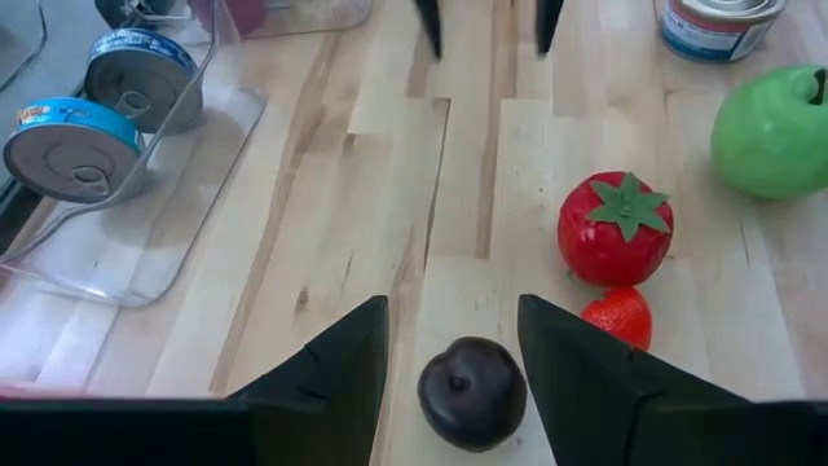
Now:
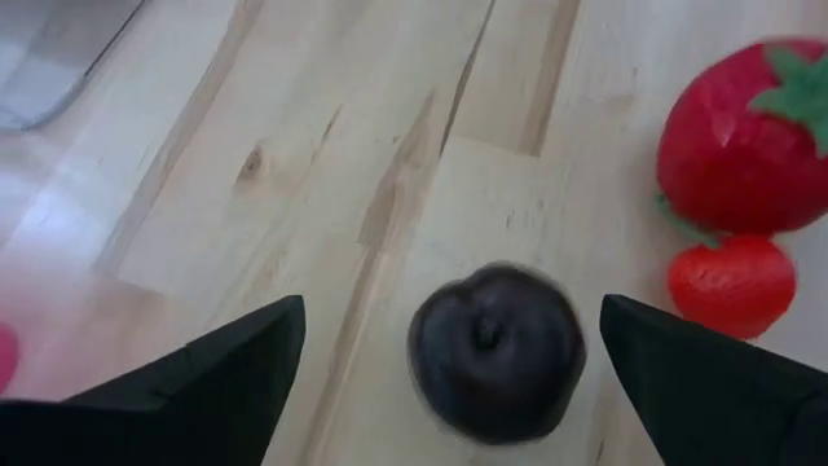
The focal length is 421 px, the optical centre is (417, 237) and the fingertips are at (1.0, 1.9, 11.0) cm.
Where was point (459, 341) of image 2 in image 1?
[445, 390]
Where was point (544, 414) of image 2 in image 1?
[501, 425]
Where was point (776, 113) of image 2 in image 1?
[602, 220]
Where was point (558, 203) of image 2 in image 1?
[506, 289]
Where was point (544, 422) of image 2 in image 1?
[505, 429]
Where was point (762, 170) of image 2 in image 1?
[607, 252]
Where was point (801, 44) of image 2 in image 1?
[611, 176]
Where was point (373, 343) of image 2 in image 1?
[400, 406]
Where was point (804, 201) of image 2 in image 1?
[637, 264]
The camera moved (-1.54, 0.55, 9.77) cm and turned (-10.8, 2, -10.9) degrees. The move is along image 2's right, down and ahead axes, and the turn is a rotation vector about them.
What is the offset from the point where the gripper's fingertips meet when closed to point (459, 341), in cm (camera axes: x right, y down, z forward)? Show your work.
Same point in image 1: (445, 390)
Lens distortion: small
With the camera's turn undone = (445, 390) rotated by (10.8, -2, 10.9) degrees = (409, 306)
Disparity in x = 409 - 459 = -50 px
Pixels from centre = 409 - 417 = -8 px
Depth = (focal length * move right - pixels from centre * move ahead) / disparity = (421 * (-1.54) - (-8) * 9.77) / (-50) = (-648.34 - (-78.16)) / (-50) = -570.18 / (-50) = 11.4 cm
Right of the camera = (x - centre x) * depth / focal length = (459 - 417) * 11.4 / 421 = 1.1 cm
Down from the camera = (y - centre y) * depth / focal length = (341 - 237) * 11.4 / 421 = 2.8 cm
Offset = (right, down, depth) - fingertips = (1.1, 2.8, 11.4) - (1.0, 1.9, 11.0) = (0.1, 0.9, 0.4) cm
Would closing now pinch that exact spot? maybe
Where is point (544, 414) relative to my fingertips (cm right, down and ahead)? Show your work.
Same point in image 1: (501, 425)
Lens distortion: small
With the camera's turn undone = (501, 425) rotated by (10.8, -2, 10.9) degrees = (454, 346)
Disparity in x = 454 - 544 = -90 px
Pixels from centre = 454 - 417 = 37 px
Depth = (focal length * move right - pixels from centre * move ahead) / disparity = (421 * (-1.54) - 37 * 9.77) / (-90) = (-648.34 - 361.49) / (-90) = -1009.83 / (-90) = 11.2 cm
Right of the camera = (x - centre x) * depth / focal length = (544 - 417) * 11.2 / 421 = 3.4 cm
Down from the camera = (y - centre y) * depth / focal length = (414 - 237) * 11.2 / 421 = 4.7 cm
Offset = (right, down, depth) - fingertips = (3.4, 4.7, 11.2) - (1.0, 1.9, 11.0) = (2.4, 2.8, 0.2) cm
Would closing now pinch that exact spot? no
